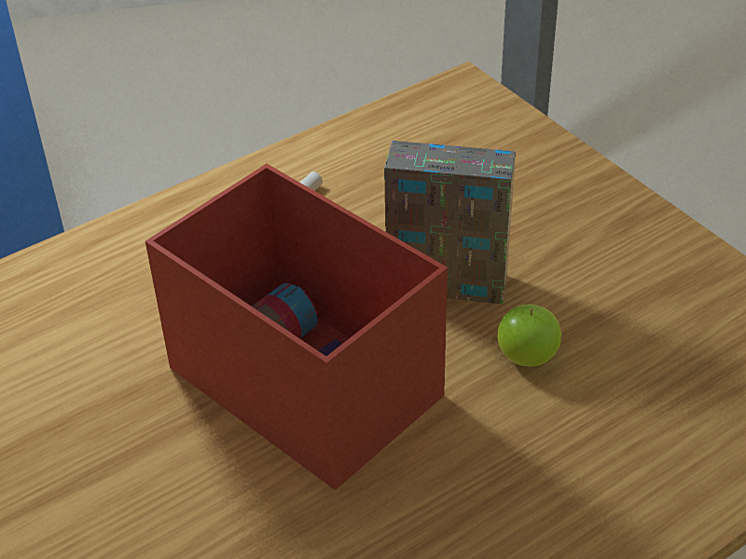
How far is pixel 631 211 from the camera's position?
1.824m

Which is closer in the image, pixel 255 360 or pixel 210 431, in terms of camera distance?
pixel 255 360

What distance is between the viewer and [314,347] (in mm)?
1629

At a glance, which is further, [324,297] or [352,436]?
[324,297]

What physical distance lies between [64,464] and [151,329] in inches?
9.52

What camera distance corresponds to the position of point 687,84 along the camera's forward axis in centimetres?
356.2

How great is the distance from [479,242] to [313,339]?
0.255 metres

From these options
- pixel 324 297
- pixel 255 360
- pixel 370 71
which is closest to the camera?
pixel 255 360

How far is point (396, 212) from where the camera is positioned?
160.6cm

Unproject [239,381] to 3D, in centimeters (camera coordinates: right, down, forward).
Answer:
(-16.1, 12.3, 148.5)

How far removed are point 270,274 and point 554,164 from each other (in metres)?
0.512

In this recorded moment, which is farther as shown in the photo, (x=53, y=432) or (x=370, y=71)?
(x=370, y=71)

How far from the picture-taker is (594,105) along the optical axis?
349.4 cm

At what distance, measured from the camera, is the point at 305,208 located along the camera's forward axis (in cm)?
154.7

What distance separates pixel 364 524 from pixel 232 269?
388mm

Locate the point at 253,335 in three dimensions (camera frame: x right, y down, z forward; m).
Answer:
(-0.136, 0.064, 1.395)

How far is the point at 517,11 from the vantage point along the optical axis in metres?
2.892

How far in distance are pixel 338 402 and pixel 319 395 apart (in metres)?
0.024

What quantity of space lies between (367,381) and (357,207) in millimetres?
501

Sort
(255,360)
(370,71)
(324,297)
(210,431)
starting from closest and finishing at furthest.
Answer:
1. (255,360)
2. (210,431)
3. (324,297)
4. (370,71)

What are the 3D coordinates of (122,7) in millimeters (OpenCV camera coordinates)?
(-801, -870, 3941)

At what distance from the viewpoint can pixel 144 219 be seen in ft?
6.020

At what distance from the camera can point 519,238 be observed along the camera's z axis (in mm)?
1785
